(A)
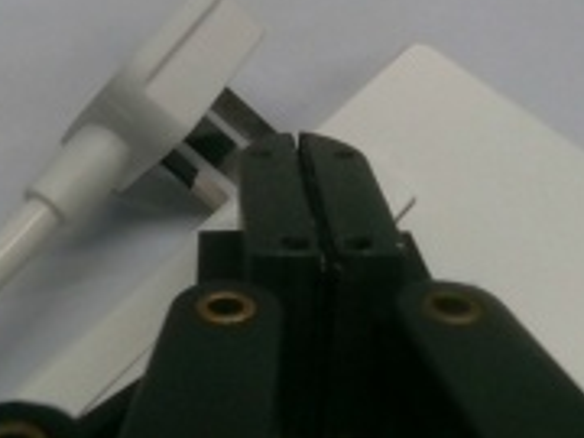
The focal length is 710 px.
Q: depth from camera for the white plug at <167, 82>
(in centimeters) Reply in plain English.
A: The z-distance from the camera to the white plug at <167, 82> is 11.6 cm.
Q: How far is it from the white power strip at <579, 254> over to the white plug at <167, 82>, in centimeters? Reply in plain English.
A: The segment joining the white power strip at <579, 254> and the white plug at <167, 82> has a length of 7.6 cm.
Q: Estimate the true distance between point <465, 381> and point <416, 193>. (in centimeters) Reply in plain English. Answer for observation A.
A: Measured in 3D, the distance from point <465, 381> to point <416, 193> is 6.5 cm.
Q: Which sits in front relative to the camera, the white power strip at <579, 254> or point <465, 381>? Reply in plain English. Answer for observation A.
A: Between the white power strip at <579, 254> and point <465, 381>, the lens is nearest to point <465, 381>.
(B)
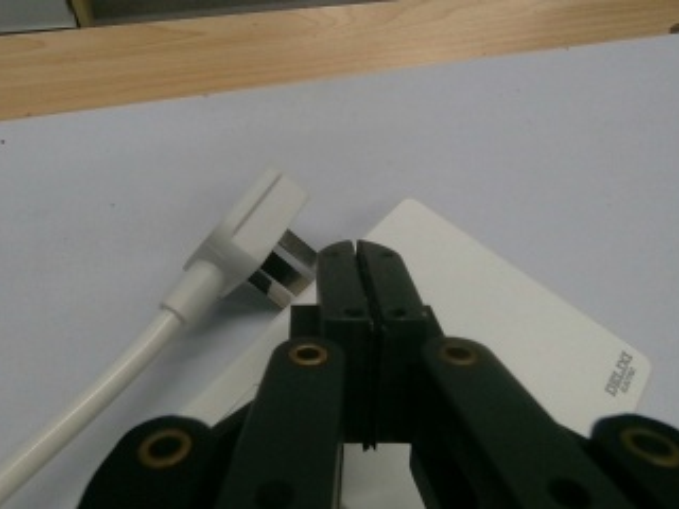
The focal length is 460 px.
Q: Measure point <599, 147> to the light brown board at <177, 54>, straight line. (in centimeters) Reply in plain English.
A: Going straight from point <599, 147> to the light brown board at <177, 54> covers 22.1 cm.
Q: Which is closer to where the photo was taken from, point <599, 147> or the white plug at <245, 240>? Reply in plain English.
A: Of the two, point <599, 147> and the white plug at <245, 240>, the one nearest the camera is the white plug at <245, 240>.
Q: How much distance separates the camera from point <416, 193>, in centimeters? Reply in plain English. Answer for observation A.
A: The range from the camera to point <416, 193> is 12.6 cm.
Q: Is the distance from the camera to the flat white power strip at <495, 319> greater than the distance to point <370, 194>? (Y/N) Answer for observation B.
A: N
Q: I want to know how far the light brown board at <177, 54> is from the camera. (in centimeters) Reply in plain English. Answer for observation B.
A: The camera is separated from the light brown board at <177, 54> by 25.0 cm.
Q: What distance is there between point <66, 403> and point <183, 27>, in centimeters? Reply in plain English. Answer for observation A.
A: The distance of point <66, 403> from point <183, 27> is about 6.8 cm.
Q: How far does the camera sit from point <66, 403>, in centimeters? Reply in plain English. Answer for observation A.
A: Measured from the camera, point <66, 403> is 8.1 cm away.
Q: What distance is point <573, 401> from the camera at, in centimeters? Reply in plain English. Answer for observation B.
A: The distance from the camera to point <573, 401> is 12.1 cm.
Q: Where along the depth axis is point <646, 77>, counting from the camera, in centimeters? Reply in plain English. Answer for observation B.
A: The camera is separated from point <646, 77> by 25.9 cm.
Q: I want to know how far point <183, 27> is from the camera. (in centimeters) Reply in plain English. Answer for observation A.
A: Point <183, 27> sits 12.1 cm from the camera.
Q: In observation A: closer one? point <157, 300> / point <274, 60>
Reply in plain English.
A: Between point <157, 300> and point <274, 60>, the lens is nearest to point <157, 300>.
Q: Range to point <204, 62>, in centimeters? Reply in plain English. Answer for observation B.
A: The distance from the camera to point <204, 62> is 24.9 cm.
